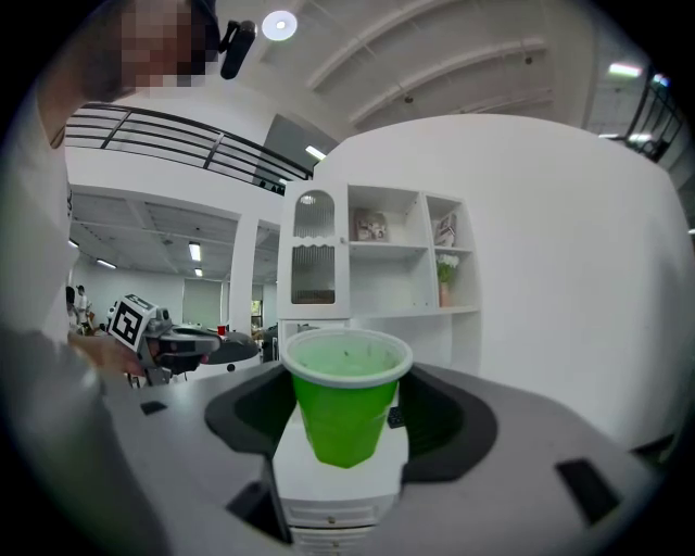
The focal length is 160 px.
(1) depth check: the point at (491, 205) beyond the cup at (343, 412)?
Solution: yes
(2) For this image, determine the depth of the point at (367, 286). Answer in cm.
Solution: 94.4 cm
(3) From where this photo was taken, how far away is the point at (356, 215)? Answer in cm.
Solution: 94.4 cm
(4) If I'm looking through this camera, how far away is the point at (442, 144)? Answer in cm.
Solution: 100.8 cm
